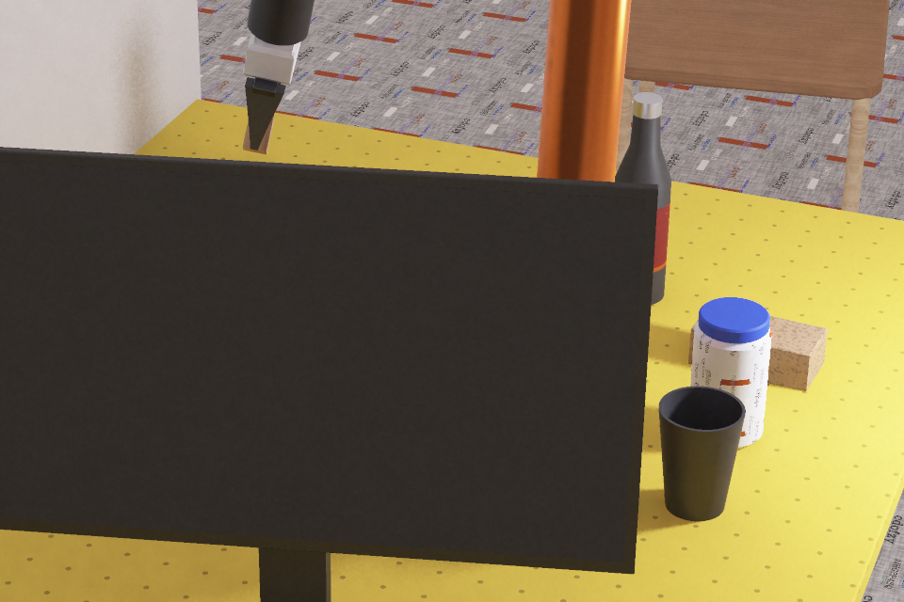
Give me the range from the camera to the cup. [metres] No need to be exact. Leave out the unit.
2.2
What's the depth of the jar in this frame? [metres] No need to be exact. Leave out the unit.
2.3
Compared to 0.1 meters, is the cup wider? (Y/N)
N
